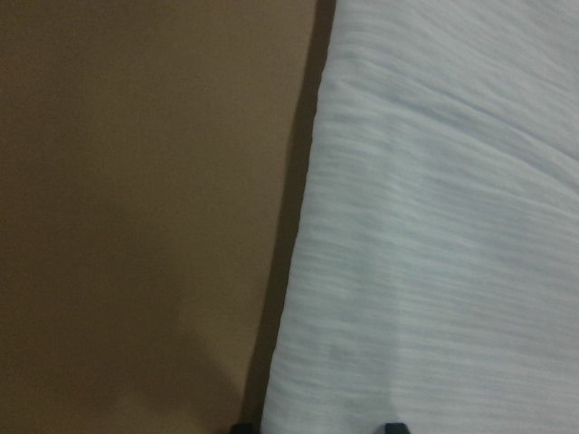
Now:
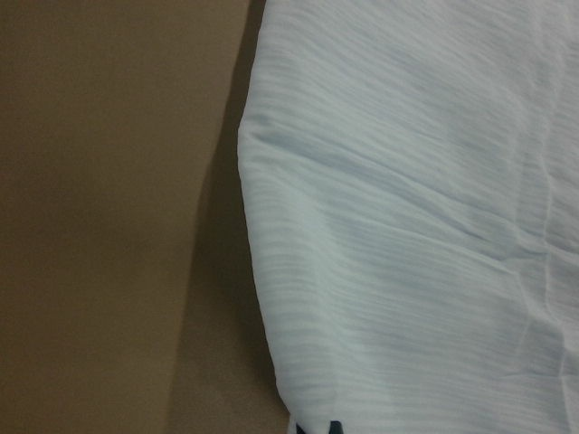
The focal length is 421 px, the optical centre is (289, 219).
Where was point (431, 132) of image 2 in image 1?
[555, 78]
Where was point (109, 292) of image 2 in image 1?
[169, 274]
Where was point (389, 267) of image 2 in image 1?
[508, 246]
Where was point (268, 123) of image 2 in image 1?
[360, 63]
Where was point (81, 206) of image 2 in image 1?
[136, 167]
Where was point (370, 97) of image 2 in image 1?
[482, 33]
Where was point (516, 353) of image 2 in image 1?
out of view
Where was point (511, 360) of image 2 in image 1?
out of view
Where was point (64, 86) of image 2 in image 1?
[113, 19]
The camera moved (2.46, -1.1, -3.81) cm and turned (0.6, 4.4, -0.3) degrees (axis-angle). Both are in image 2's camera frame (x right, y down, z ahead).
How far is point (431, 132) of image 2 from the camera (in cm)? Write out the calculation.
Same point in image 1: (555, 78)
Lens distortion: small
Without the rotation = (555, 78) rotated by (-0.6, -4.4, 0.3) degrees = (512, 90)
Disparity in x = 512 - 431 = 81 px
Pixels from centre = 512 - 289 = 223 px
Depth = (focal length × move right - pixels from centre × move ahead) / disparity = (421 × 2.46 - 223 × (-3.81)) / 81 = (1035.66 - (-849.63)) / 81 = 1885.29 / 81 = 23.3 cm
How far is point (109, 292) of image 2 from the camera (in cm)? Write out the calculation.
Same point in image 1: (169, 274)
Lens distortion: small
Without the rotation = (169, 274) rotated by (-0.6, -4.4, 0.3) degrees = (133, 279)
Disparity in x = 133 - 109 = 24 px
Pixels from centre = 133 - 289 = -156 px
Depth = (focal length × move right - pixels from centre × move ahead) / disparity = (421 × 2.46 - (-156) × (-3.81)) / 24 = (1035.66 - 594.36) / 24 = 441.3 / 24 = 18.4 cm
